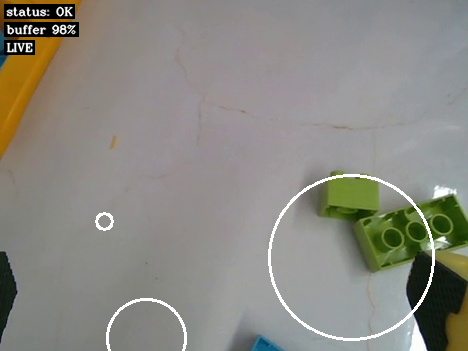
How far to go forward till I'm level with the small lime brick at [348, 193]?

13.8 cm

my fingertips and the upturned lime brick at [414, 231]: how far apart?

21.0 cm

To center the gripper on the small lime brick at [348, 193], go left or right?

Right

